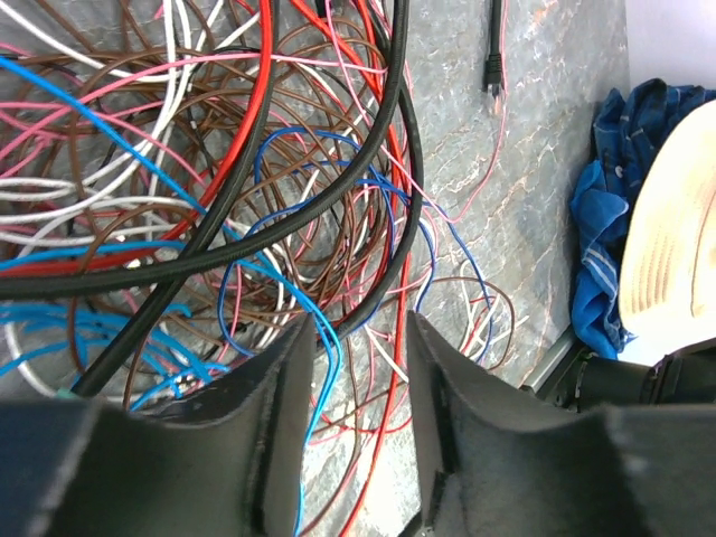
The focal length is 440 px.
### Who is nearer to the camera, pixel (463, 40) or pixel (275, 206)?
It looks like pixel (275, 206) is nearer.

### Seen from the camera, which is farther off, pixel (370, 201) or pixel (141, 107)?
My answer is pixel (370, 201).

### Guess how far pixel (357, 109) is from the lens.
Roughly 8.2 inches from the viewpoint.

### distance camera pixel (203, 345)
I'd say 6.5 inches.

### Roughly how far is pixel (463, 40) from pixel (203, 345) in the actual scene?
My estimate is 9.6 inches.

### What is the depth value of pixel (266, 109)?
Depth: 5.9 inches.

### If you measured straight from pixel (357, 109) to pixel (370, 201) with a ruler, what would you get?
It's about 1.7 inches.

